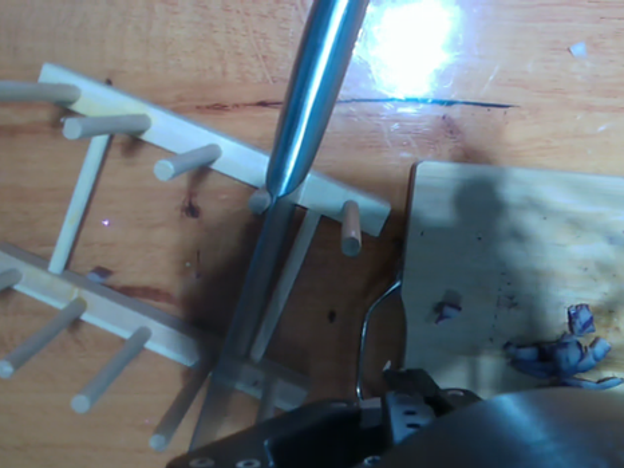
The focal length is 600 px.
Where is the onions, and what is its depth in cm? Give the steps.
Pixel: (563, 354)
Edges: (536, 378), (605, 339)
Size in the image = sqrt((605 - 536)^2 + (378 - 339)^2) = 79 px
Physical size ≈ 4.4 cm
Depth = focal length * physical size / size in the image = 600 * 4.4 / 79 = 33.4 cm
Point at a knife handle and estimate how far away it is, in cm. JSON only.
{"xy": [316, 81], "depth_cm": 24.9}
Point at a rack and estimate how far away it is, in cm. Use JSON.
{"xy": [121, 309], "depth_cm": 36.6}
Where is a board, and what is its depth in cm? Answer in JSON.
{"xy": [591, 255], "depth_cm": 34.1}
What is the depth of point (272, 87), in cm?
35.2
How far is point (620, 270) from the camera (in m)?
0.342
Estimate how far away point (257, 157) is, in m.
0.342
